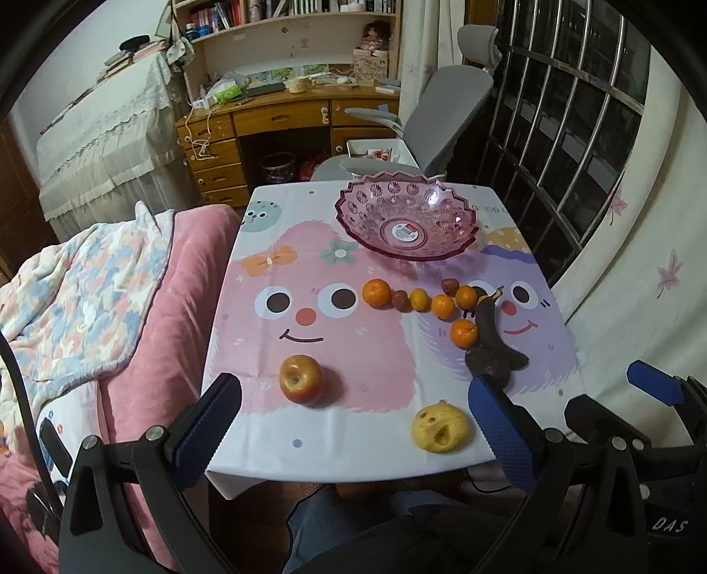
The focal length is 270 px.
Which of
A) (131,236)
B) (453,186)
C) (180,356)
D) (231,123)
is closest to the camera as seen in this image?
(180,356)

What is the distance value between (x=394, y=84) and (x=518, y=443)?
1.53 meters

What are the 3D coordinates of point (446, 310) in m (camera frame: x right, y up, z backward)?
(0.148, -0.017, -0.412)

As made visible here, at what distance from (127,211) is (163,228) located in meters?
0.94

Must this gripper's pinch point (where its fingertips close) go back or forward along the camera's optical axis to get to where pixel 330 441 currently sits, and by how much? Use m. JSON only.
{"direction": "forward", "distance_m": 0.203}

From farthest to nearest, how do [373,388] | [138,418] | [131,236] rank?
[131,236]
[138,418]
[373,388]

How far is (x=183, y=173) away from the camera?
125.6 centimetres

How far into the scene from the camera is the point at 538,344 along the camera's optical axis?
0.40m

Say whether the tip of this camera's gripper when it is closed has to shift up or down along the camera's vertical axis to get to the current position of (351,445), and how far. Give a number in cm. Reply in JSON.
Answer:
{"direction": "down", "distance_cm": 16.2}

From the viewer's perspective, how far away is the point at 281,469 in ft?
1.01

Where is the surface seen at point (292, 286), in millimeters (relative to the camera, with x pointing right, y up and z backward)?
(-105, 23, -474)

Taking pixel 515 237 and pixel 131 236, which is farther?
pixel 131 236

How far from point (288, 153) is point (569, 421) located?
185.5 cm

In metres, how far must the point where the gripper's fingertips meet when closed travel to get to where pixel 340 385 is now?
0.26

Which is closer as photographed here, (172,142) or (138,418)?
(138,418)

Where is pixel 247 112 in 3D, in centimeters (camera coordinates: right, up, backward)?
(-50.9, 90.9, -102.1)

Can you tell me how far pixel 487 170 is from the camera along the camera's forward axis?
2.835 ft

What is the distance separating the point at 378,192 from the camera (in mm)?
566

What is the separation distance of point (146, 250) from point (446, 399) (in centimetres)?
94.9

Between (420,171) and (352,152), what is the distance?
0.49 metres

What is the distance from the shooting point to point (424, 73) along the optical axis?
77.8 cm

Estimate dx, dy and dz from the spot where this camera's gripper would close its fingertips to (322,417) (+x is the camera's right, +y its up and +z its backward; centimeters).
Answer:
(-4.1, -12.7, -22.2)

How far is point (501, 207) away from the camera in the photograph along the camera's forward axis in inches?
24.25

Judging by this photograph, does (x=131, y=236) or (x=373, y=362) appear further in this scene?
(x=131, y=236)

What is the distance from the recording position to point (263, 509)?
78.7cm

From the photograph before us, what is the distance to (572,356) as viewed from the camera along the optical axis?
0.38 meters

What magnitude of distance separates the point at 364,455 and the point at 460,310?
0.922ft
